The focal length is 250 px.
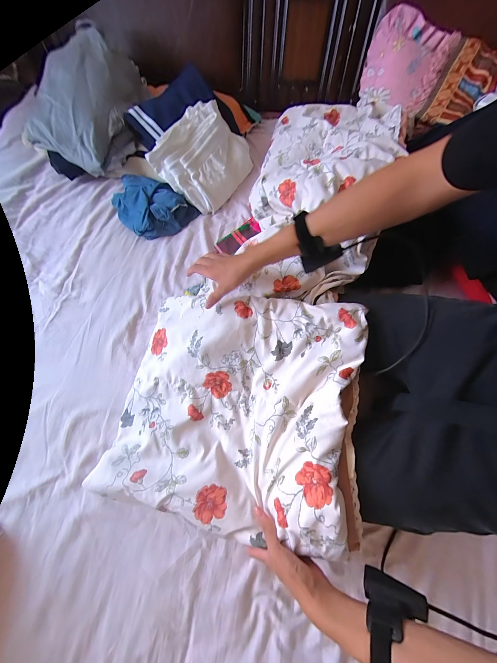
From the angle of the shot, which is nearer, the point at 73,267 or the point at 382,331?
the point at 382,331

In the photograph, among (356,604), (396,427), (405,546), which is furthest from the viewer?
(405,546)

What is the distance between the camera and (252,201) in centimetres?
61.6

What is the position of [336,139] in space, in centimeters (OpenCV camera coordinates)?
(22.3, -48.6, 62.2)

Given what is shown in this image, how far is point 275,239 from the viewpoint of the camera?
1.255 feet

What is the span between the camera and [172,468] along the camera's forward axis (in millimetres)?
445

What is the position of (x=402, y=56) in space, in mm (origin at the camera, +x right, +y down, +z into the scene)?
(447, -799, 713)

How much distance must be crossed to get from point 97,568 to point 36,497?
0.186 meters

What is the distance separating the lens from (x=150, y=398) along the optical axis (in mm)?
510

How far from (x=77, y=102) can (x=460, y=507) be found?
1.104 m

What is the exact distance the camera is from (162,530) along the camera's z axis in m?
0.479

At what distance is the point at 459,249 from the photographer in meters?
0.517

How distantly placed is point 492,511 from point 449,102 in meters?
0.920

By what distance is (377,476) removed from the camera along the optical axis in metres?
0.369

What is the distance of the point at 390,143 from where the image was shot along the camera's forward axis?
0.558 meters

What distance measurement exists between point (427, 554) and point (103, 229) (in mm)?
1051

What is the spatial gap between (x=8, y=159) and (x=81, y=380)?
671 millimetres

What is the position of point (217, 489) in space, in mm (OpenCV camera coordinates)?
(-52, 265, 412)

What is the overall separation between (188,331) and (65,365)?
33.3 centimetres

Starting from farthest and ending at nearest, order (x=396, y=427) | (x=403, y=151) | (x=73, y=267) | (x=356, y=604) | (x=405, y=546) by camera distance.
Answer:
(x=73, y=267) > (x=403, y=151) > (x=405, y=546) > (x=396, y=427) > (x=356, y=604)

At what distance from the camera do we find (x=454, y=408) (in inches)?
13.71

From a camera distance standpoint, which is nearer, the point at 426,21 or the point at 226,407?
the point at 226,407

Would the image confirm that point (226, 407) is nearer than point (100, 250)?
Yes
